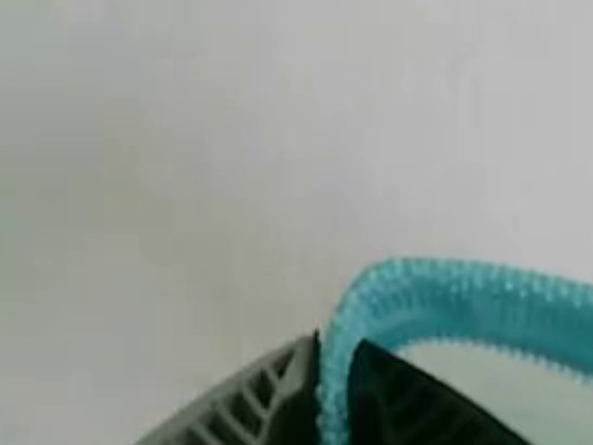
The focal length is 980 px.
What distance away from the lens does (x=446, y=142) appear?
28.1cm

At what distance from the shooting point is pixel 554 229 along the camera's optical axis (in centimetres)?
27.5

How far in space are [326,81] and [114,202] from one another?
7.2 centimetres

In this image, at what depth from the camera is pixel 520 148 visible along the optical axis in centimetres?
27.8

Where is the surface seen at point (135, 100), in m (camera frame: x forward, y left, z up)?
(0.296, 0.048, 0.036)

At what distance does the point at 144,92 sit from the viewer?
296 millimetres

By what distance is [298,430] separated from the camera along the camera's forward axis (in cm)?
12.0

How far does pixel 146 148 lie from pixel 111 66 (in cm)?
2.7

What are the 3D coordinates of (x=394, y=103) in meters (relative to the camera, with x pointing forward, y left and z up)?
(0.284, -0.029, 0.035)

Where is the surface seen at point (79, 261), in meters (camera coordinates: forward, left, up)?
(0.297, 0.063, -0.011)

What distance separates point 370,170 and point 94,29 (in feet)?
0.31

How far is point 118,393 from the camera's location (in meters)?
0.29

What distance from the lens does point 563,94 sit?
0.28 m

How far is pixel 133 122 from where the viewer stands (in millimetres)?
296

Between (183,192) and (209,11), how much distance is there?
5.5 centimetres

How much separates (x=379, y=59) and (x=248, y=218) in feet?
0.20

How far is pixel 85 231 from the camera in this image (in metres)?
0.30

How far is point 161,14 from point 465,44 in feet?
0.30
